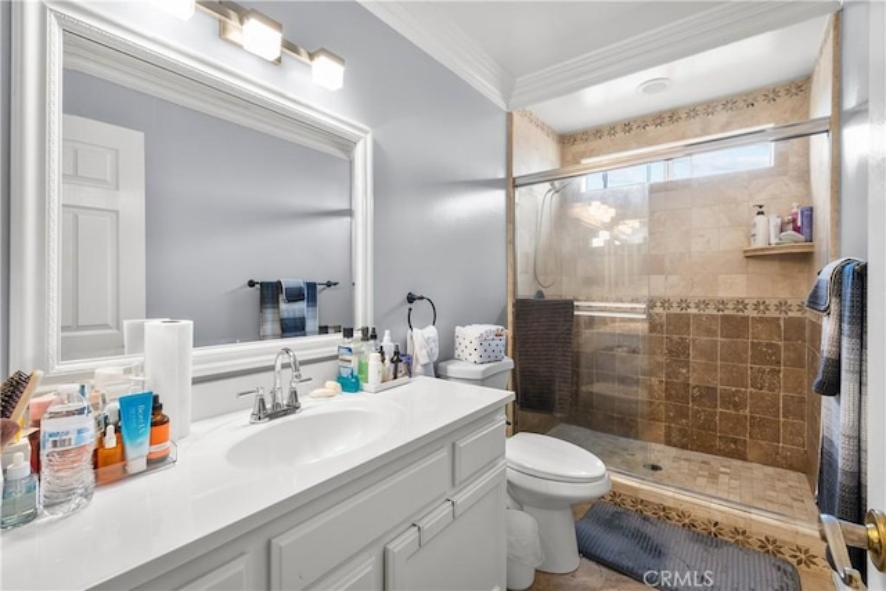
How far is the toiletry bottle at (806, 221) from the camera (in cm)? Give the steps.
Opposite edges: (806, 205), (806, 241)
True size ≈ 20.8 cm
Size in the image = 241 - 205 = 36 px
Focal length ≈ 410 px
Distance = focal length × true size / size in the image = 410 × 20.8 / 36 = 236.9 cm
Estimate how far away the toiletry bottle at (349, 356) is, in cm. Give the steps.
Opposite edges: (348, 327), (348, 392)
True size ≈ 23.6 cm
Size in the image = 392 - 327 = 65 px
Distance = focal length × true size / size in the image = 410 × 23.6 / 65 = 148.9 cm
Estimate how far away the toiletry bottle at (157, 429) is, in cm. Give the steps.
Opposite edges: (157, 394), (151, 464)
True size ≈ 14.5 cm
Size in the image = √((157 - 151)² + (464 - 394)²) = 70 px
Distance = focal length × true size / size in the image = 410 × 14.5 / 70 = 84.9 cm
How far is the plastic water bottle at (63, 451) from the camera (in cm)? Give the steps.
Opposite edges: (67, 387), (67, 514)
True size ≈ 21.0 cm
Size in the image = 514 - 387 = 127 px
Distance = focal length × true size / size in the image = 410 × 21.0 / 127 = 67.8 cm
